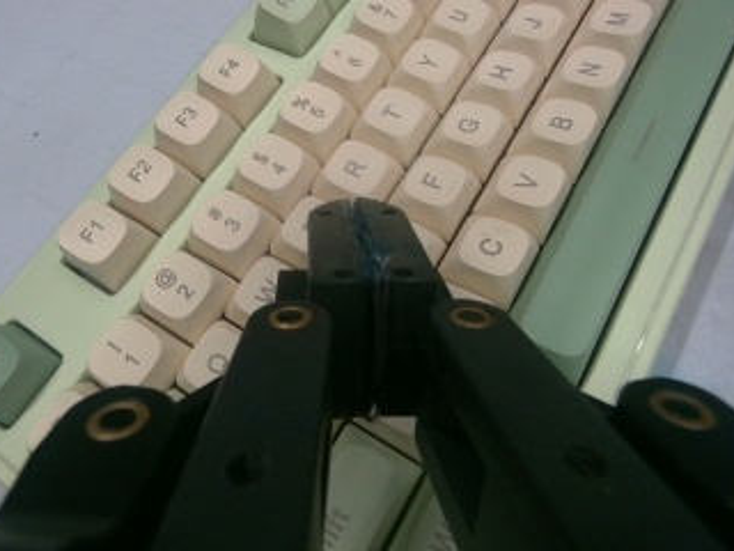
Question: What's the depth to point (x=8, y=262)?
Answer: about 16.2 centimeters

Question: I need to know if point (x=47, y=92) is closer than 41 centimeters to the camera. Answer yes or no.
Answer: yes

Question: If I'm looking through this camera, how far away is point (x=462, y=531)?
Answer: about 7.0 centimeters

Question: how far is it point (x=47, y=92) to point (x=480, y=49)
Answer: about 17.5 centimeters

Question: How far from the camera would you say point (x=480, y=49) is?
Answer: about 13.9 centimeters

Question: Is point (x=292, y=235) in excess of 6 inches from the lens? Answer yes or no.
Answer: no

